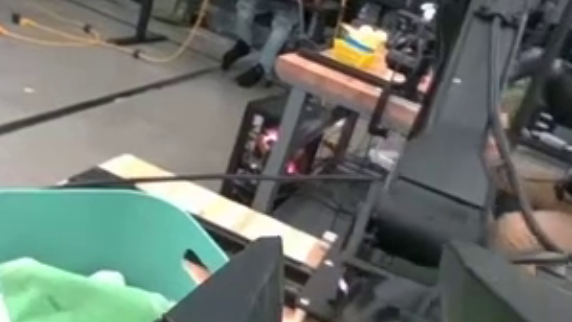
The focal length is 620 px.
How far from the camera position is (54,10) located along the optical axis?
473.1 cm

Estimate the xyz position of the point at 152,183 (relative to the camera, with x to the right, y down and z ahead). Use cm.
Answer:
(-18.3, 3.0, 86.3)

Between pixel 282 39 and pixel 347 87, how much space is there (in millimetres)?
2540

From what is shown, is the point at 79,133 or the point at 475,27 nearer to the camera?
the point at 475,27

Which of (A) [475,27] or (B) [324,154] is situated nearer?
(A) [475,27]

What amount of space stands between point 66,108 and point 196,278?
2.912m

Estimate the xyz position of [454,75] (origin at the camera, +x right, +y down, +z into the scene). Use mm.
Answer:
(108, -54, 391)

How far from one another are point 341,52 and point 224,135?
1.499 m

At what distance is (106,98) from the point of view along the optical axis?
139.00 inches

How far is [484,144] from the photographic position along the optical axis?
0.376 metres

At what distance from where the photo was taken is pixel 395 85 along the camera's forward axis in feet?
6.203

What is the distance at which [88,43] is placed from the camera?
435.6 cm

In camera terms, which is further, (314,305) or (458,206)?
(314,305)

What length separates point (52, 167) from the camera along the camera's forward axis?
2.635 metres

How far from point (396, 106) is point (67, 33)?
317.0 centimetres

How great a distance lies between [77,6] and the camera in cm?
498.6

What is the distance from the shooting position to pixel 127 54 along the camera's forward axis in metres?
4.398

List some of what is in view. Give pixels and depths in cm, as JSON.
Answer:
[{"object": "table", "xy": [358, 87], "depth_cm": 193.5}]
